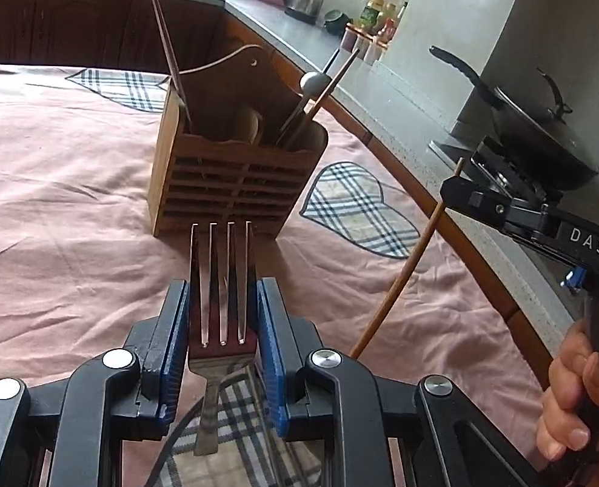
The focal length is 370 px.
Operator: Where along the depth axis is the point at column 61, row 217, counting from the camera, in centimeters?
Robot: 30.5
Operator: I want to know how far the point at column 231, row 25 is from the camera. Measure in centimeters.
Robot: 118.1
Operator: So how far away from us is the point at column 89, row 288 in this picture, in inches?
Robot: 10.8
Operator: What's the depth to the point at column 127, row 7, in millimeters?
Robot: 1045
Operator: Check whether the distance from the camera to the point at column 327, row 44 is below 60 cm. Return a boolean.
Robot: false
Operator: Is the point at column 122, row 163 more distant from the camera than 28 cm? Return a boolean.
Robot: true
